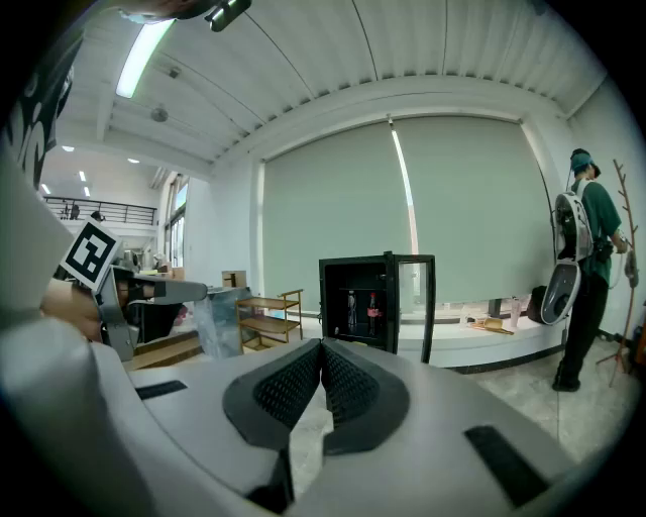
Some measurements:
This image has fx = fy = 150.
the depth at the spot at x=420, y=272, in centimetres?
About 75 centimetres from the camera.
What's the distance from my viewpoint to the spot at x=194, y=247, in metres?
I'd say 2.44 metres.
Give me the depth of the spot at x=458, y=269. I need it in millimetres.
The camera is 1087 millimetres from the spot at x=458, y=269.
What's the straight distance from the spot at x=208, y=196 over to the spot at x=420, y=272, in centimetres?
Roughly 326 centimetres.
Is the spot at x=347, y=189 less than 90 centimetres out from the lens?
No.
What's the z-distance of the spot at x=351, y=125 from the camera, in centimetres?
Close to 141 centimetres.
